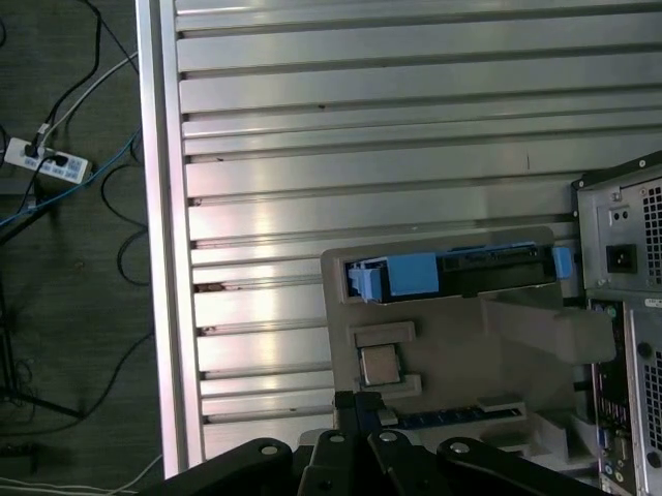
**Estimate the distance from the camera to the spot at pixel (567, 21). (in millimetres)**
Looks like 396 mm.

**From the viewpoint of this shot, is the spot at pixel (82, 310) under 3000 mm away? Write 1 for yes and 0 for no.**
1

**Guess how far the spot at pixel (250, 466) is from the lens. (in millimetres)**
Roughly 100 mm.

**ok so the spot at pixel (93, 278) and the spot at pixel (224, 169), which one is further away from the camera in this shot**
The spot at pixel (93, 278) is the more distant one.

